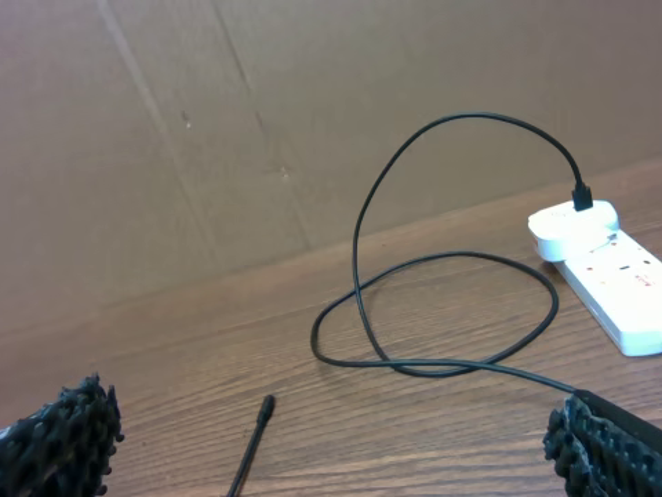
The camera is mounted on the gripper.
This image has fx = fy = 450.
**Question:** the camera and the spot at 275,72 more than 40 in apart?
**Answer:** no

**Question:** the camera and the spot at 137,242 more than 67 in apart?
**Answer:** no

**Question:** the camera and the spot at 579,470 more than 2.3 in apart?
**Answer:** yes

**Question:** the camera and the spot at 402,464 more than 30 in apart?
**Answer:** no

